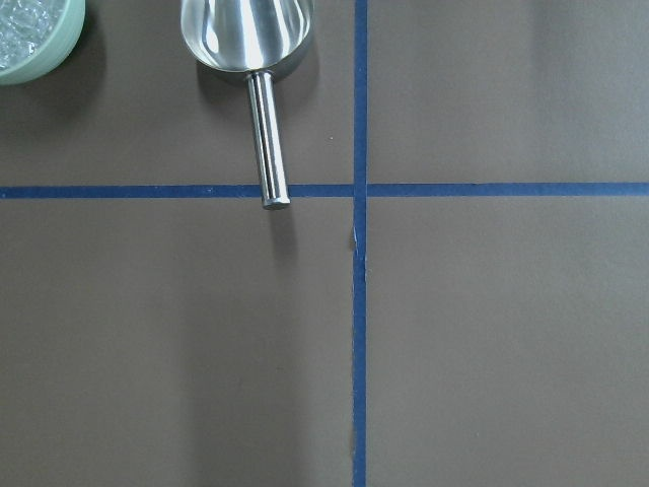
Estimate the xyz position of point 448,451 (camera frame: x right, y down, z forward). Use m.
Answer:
(0.093, 0.159, 0.355)

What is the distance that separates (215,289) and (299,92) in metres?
0.168

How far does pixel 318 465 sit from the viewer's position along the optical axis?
0.360 meters

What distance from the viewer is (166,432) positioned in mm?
366

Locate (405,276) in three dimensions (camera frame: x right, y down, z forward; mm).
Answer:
(61, 27, 361)

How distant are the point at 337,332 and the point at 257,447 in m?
0.109

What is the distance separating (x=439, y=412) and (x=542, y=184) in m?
0.191

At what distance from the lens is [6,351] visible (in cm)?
37.3

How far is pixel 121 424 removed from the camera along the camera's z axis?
0.367 m

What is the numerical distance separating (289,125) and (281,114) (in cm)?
1.1

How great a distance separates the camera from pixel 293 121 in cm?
36.9

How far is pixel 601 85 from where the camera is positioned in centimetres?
35.9

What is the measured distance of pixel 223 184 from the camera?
370 millimetres

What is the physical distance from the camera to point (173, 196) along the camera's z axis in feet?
1.219

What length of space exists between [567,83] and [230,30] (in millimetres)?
259

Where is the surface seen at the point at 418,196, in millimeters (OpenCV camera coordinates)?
(72, -35, 363)

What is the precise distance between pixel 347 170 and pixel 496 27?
0.160 meters

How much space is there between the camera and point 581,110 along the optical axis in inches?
14.13
